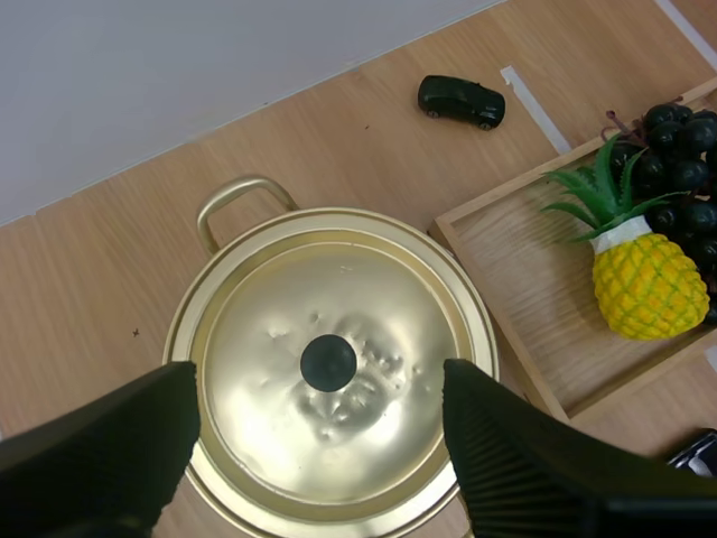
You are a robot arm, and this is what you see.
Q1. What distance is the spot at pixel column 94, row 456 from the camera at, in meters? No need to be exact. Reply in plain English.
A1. From where the picture was taken, the spot at pixel column 94, row 456 is about 0.07 m away.

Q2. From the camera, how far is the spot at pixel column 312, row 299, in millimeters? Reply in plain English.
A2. Looking through the camera, the spot at pixel column 312, row 299 is about 232 mm away.

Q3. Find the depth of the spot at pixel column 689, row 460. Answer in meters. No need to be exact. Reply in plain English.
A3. Looking through the camera, the spot at pixel column 689, row 460 is about 0.28 m away.

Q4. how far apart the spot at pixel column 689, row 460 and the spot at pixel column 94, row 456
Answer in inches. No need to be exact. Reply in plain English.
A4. Between the spot at pixel column 689, row 460 and the spot at pixel column 94, row 456, the distance is 13 in.

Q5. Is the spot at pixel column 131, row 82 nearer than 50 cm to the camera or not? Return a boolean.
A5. True

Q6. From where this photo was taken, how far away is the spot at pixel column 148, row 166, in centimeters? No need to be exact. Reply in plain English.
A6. From the lens, the spot at pixel column 148, row 166 is about 33 cm away.

